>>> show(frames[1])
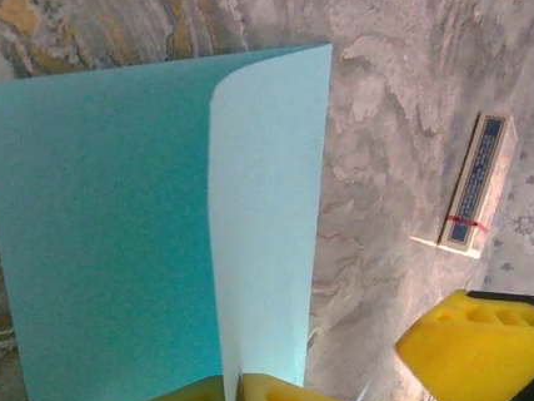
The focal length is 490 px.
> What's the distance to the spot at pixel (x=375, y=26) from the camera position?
15.7 centimeters
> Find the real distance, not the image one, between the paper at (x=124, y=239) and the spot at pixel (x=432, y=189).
22.4 centimeters
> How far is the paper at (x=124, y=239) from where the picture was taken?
8.3 centimeters
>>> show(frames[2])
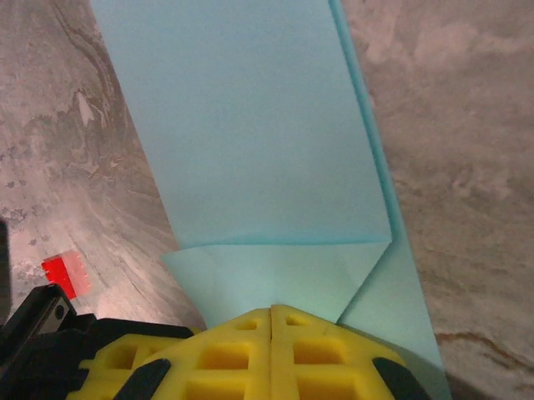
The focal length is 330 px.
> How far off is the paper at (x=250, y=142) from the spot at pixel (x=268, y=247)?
3.0 centimeters
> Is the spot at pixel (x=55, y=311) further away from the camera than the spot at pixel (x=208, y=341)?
yes
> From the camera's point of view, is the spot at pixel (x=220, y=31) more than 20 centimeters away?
no
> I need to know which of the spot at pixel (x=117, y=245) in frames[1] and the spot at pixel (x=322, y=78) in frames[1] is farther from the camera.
the spot at pixel (x=322, y=78) in frames[1]
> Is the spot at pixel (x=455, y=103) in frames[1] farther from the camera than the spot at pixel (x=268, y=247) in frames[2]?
yes
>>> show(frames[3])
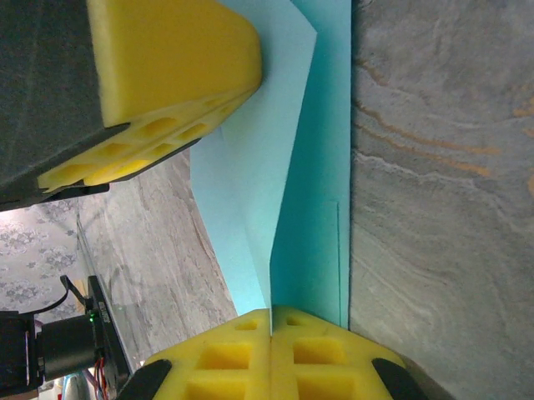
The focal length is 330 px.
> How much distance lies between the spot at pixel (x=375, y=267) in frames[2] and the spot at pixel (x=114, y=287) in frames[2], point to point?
24.8 centimeters
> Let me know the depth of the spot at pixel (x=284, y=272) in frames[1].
14.3 centimeters
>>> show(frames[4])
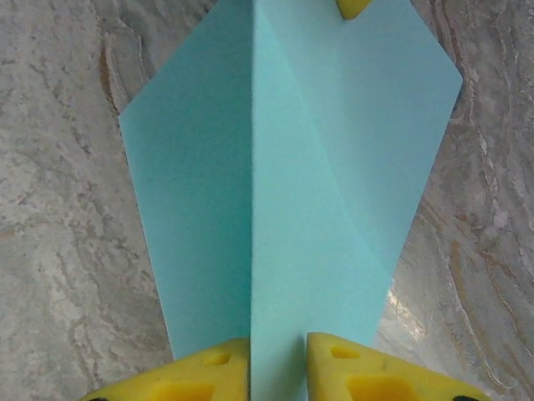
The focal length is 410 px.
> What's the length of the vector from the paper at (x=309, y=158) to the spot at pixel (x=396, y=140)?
4.9 centimeters
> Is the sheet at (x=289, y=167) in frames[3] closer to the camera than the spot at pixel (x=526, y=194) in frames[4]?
yes
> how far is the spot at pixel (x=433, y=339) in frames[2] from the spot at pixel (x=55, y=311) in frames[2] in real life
15.2 centimeters
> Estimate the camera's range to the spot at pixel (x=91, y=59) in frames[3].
6.1 centimeters
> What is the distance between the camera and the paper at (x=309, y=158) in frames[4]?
11.0 centimeters
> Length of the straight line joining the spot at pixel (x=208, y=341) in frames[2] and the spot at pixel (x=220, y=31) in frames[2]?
7.4 centimeters
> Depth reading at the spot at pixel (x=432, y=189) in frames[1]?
27.4 centimeters
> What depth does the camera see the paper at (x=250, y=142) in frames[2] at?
8.6 centimeters
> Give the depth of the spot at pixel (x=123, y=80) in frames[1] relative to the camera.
7.7 centimeters
